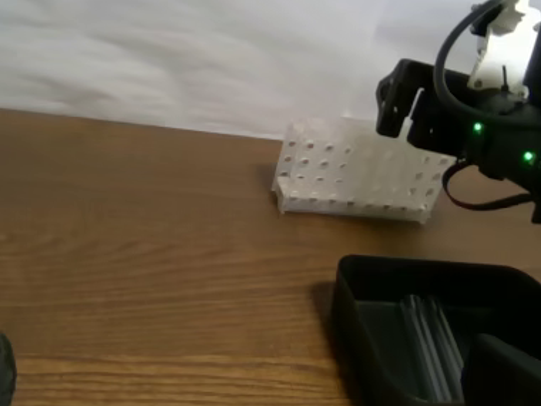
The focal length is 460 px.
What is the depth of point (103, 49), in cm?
56.7
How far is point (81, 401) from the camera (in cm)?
27.5
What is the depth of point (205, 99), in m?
0.617
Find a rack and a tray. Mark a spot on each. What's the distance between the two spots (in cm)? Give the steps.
Rack: at (355, 180), depth ≈ 50.2 cm
Tray: at (437, 272), depth ≈ 38.6 cm
Offset in the image plane ≈ 9.0 cm
Depth offset = 50.2 - 38.6 = 11.6 cm
Total distance = sqrt(offset in the image plane^2 + depth offset^2) = sqrt(9.0^2 + 11.6^2) = 14.7 cm
